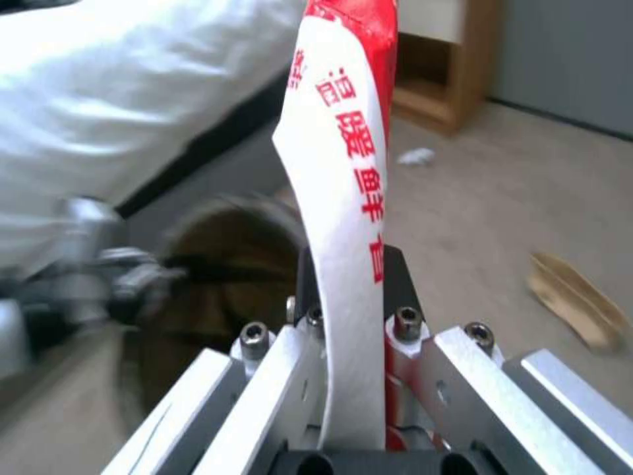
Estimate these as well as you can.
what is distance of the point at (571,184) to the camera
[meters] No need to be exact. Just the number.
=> 0.86
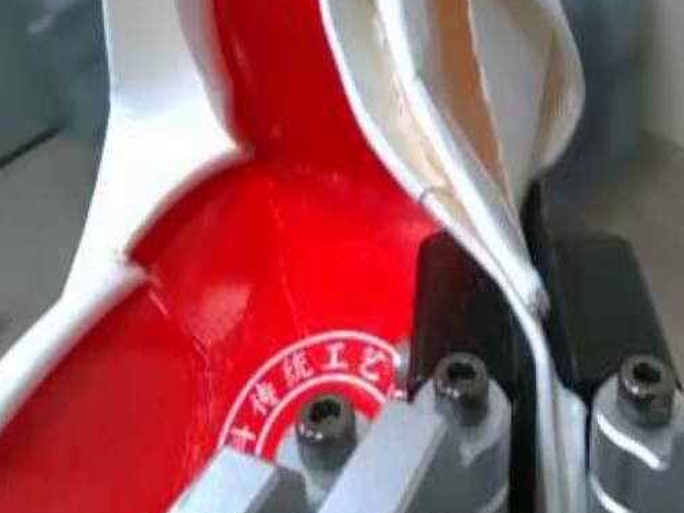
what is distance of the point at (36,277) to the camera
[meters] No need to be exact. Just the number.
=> 1.66
